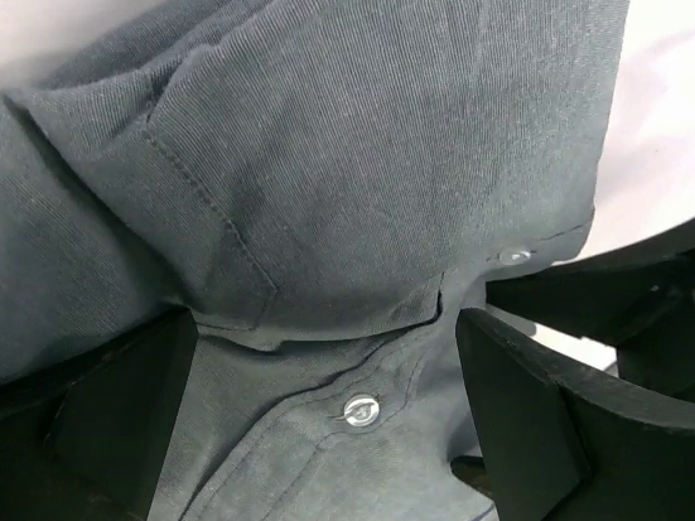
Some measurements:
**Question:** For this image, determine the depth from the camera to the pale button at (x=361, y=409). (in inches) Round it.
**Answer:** 7 inches

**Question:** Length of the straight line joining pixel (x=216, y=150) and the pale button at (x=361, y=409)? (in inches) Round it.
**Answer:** 5 inches

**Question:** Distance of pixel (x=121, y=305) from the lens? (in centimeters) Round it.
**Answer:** 11 centimeters

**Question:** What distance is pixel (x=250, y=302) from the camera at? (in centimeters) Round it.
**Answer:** 13 centimeters

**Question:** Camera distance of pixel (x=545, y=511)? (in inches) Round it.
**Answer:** 3 inches

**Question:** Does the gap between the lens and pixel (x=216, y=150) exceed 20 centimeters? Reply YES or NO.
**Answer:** NO

